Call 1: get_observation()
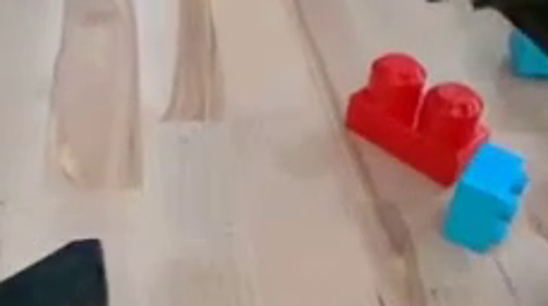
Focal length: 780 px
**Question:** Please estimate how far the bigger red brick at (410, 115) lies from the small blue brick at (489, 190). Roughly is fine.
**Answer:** ~7 cm

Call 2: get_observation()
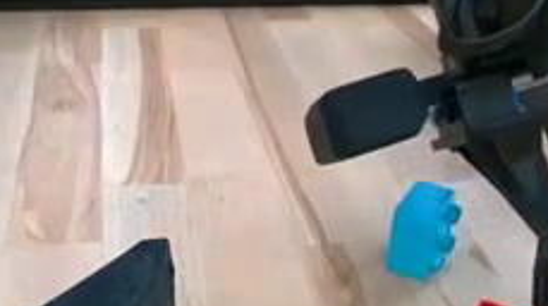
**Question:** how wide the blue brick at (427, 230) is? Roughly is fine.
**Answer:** ~3 cm

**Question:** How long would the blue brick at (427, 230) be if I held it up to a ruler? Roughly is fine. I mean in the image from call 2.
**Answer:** ~5 cm

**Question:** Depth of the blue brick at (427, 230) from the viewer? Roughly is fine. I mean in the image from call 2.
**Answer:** ~34 cm

